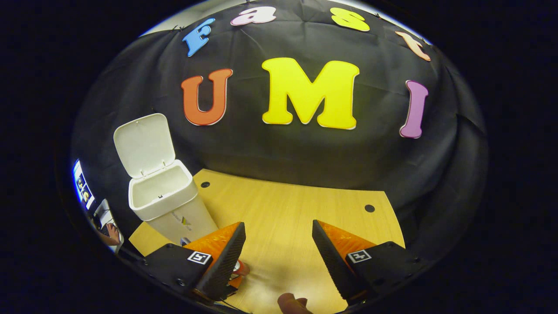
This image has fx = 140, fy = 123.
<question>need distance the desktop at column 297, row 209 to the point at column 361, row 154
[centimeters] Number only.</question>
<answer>36.9</answer>
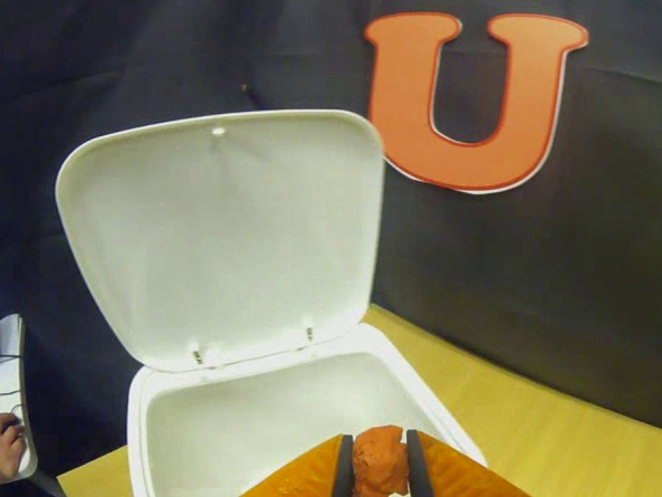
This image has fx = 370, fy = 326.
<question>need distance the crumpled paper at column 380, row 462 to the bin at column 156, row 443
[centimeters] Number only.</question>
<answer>21.8</answer>
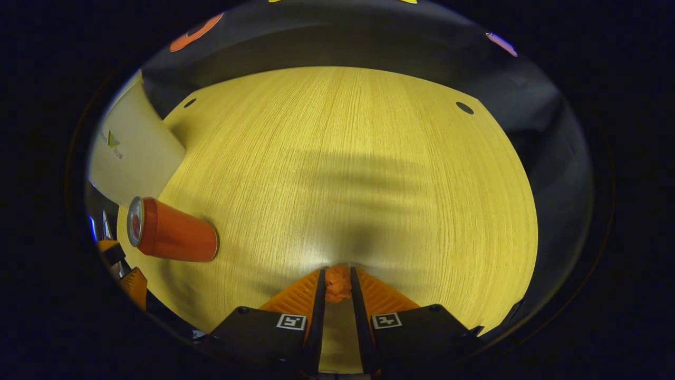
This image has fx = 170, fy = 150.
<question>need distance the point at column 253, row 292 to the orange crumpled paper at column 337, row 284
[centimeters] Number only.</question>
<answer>10.3</answer>
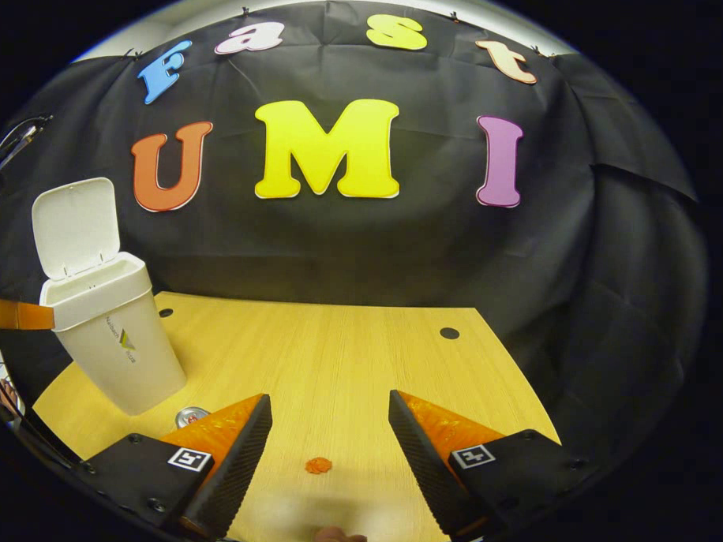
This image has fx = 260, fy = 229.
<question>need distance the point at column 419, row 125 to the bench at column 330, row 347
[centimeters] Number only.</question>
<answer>64.4</answer>
